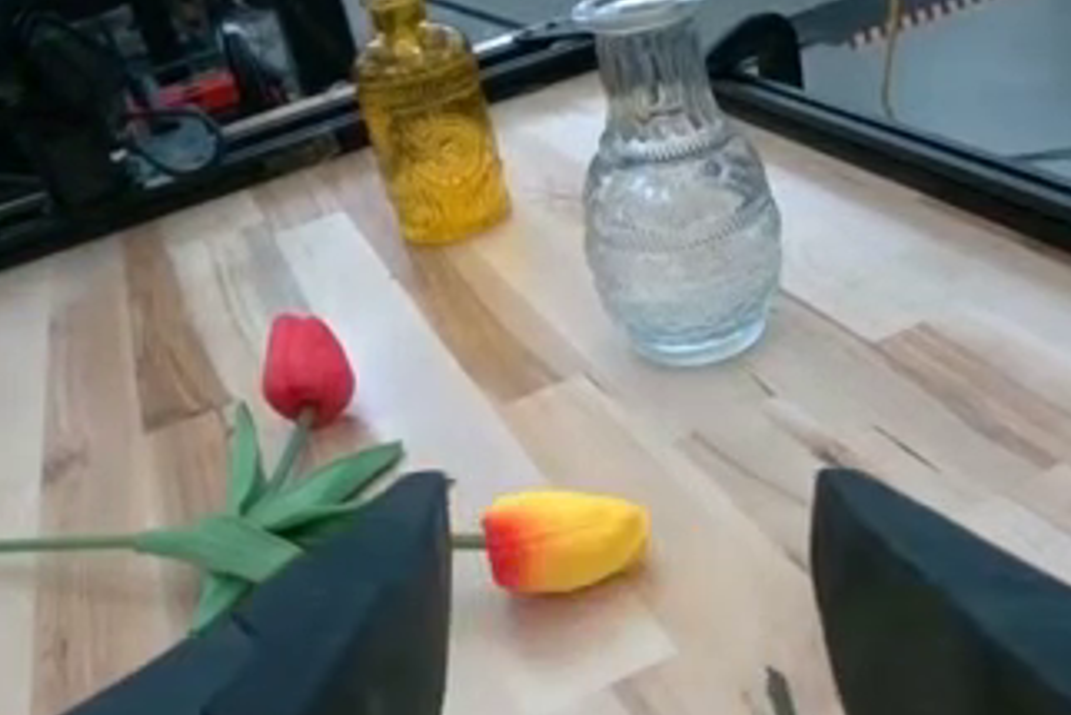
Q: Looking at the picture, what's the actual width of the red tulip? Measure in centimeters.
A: 3.4 centimetres
